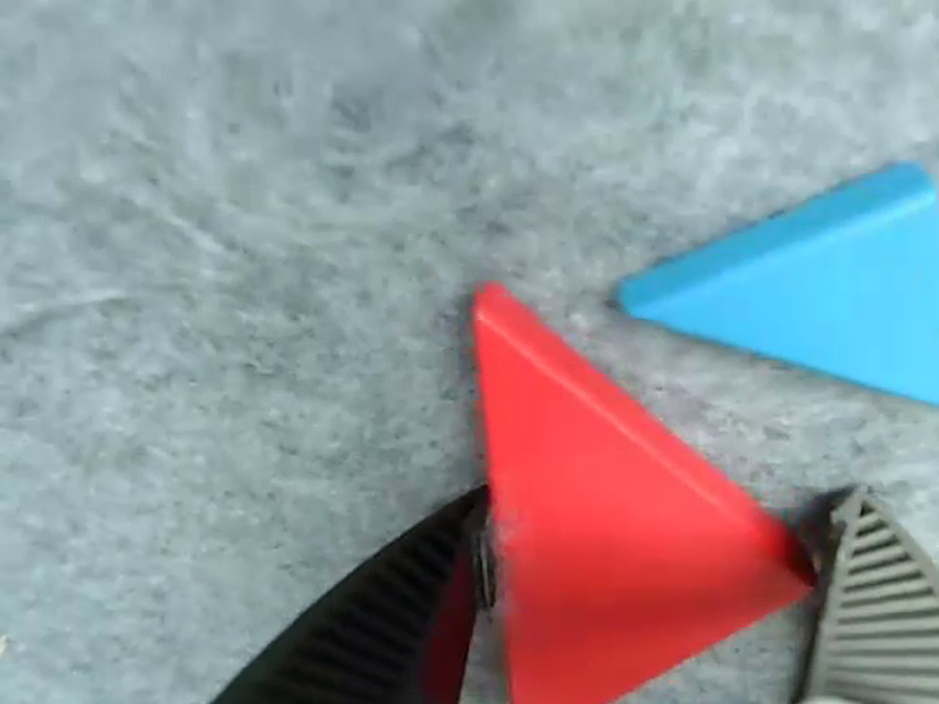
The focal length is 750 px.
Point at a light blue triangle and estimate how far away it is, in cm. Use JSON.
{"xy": [834, 301], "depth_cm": 8.3}
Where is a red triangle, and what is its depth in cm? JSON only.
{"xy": [609, 502], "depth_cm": 10.5}
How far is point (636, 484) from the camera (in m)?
0.102
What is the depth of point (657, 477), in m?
0.101
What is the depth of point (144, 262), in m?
0.095
